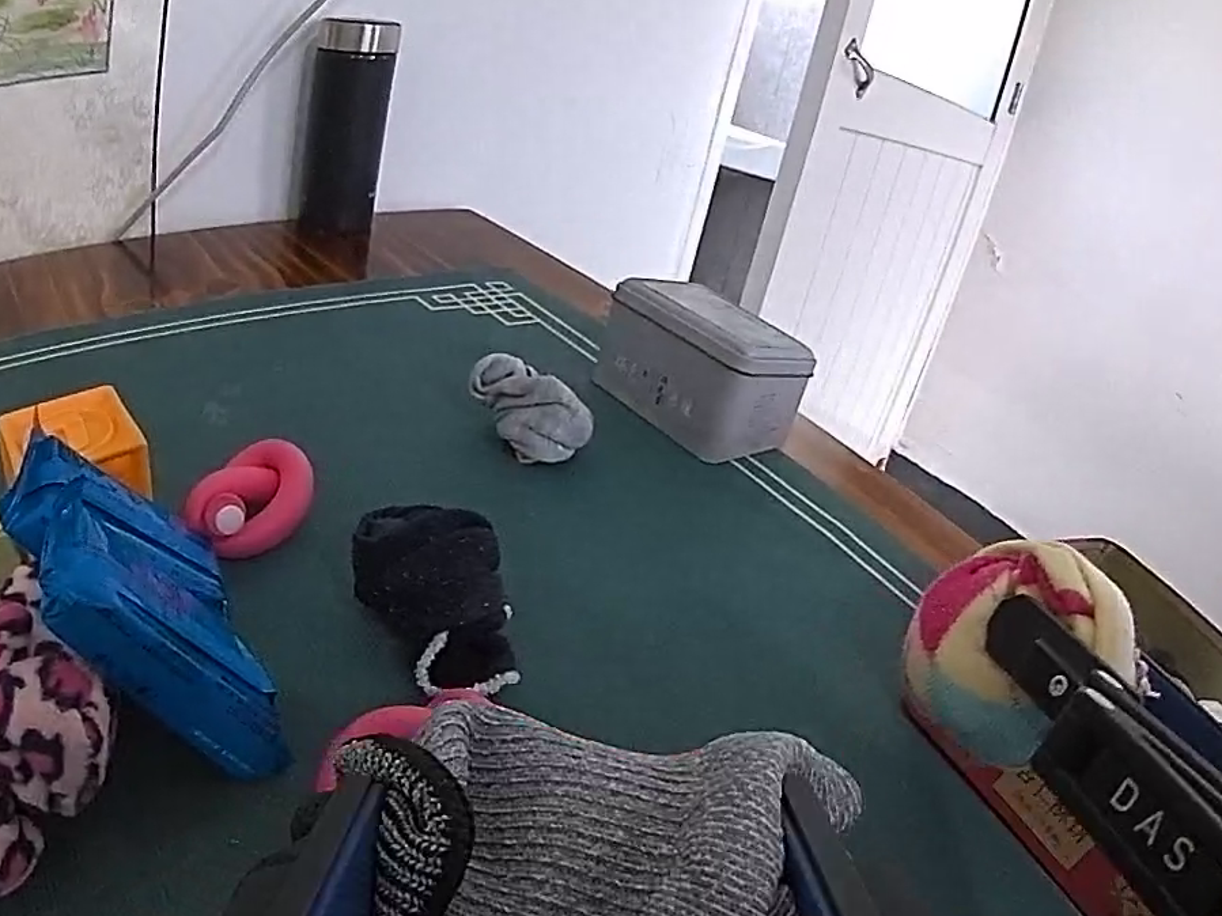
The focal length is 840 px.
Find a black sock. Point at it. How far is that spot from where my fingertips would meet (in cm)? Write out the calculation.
Where the fingertips would meet: pixel (572, 792), depth ≈ 13.1 cm
Black sock: pixel (434, 578), depth ≈ 28.6 cm
Forward = object depth − fingertip depth = 28.6 − 13.1 = 15.5 cm
Right of the fingertips ≈ -4.8 cm
Down from the fingertips ≈ -3.3 cm
Straight-line distance = √(forward² + right² + down²) = √(15.5² + (-4.8)² + (-3.3)²) = 16.6 cm
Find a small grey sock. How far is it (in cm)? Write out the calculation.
Position in the image: (536, 408)
Opposite edges: (496, 431), (561, 381)
Size in the image = √((561 − 496)² + (431 − 381)²) = 82 px
Physical size ≈ 4.1 cm
Depth = focal length × physical size ÷ size in the image = 840 × 4.1 ÷ 82 = 42.0 cm
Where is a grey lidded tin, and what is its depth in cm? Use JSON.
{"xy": [706, 381], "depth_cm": 44.4}
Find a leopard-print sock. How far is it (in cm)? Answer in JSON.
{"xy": [6, 761], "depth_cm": 17.2}
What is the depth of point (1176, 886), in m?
0.107
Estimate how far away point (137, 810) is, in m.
0.225
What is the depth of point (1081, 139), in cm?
121.4
